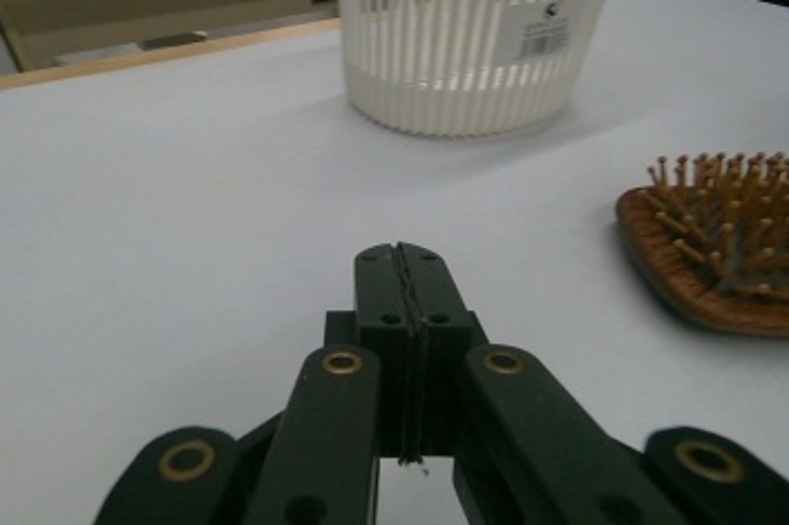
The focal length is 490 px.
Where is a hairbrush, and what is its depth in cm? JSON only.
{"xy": [732, 258], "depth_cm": 17.2}
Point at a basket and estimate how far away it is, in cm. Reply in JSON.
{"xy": [463, 56], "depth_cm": 24.4}
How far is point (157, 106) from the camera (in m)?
0.321
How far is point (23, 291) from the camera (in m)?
0.195
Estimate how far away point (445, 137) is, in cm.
28.4
